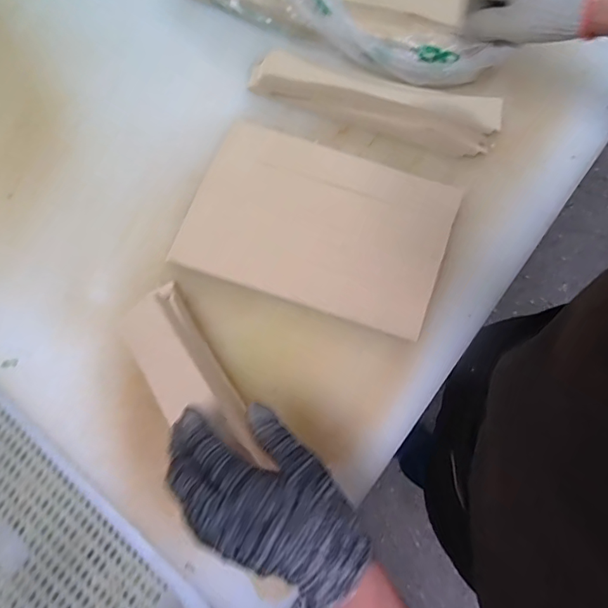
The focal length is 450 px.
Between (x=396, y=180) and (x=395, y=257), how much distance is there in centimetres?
9.0

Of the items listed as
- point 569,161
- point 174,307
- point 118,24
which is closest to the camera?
point 174,307

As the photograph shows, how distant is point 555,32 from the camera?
354 mm

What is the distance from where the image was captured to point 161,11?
1.904 feet

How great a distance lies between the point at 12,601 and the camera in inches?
27.64

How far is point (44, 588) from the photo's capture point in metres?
0.699

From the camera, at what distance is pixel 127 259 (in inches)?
20.13

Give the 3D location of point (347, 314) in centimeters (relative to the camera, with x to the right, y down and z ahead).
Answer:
(4.6, 0.7, 47.0)

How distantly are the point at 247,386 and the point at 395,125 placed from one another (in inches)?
13.51

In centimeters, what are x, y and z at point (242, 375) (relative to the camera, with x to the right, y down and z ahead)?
(-6.3, 7.0, 49.1)

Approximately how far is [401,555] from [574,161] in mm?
1156

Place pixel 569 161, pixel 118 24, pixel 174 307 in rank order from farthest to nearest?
1. pixel 118 24
2. pixel 569 161
3. pixel 174 307

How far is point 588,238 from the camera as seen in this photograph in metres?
1.441

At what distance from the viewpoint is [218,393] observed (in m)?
0.423

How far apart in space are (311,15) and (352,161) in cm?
19.3

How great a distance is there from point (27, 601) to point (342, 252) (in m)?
0.656

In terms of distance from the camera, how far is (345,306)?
47.0cm

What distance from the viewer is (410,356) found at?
47.7 cm

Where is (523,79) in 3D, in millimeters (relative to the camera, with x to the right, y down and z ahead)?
(293, -297, 541)

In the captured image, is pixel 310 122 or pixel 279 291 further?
pixel 310 122

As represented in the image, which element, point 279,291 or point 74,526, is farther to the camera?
point 74,526

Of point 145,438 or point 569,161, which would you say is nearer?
point 145,438

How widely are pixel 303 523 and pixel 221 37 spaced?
1.827ft
